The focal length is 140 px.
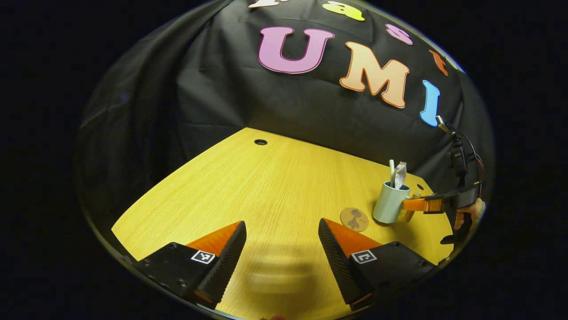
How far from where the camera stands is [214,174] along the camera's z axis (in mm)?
351

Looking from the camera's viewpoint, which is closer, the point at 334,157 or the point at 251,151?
the point at 251,151

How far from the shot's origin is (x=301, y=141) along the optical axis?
651 millimetres

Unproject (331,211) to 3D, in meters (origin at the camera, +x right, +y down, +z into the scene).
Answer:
(0.115, 0.130, 0.316)

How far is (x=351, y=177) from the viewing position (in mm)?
465

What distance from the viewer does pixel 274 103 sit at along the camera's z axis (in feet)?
1.79

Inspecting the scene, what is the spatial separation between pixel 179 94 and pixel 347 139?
86.9 cm

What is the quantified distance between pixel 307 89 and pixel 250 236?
573 mm

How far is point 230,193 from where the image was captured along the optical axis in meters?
0.31

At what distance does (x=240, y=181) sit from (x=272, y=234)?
0.18 metres

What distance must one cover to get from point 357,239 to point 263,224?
0.669 feet

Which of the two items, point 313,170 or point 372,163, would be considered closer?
point 313,170

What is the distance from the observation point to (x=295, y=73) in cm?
44.5

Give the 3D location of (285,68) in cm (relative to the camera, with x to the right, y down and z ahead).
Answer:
(0.5, -42.0, 43.5)

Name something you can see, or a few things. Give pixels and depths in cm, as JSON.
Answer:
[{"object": "coaster", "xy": [353, 219], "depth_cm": 29.7}, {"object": "cup", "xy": [390, 202], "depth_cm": 25.7}]

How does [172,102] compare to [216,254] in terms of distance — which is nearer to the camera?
[216,254]

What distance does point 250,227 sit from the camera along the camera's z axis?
0.801 feet

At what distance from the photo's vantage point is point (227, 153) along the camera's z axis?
1.484 feet
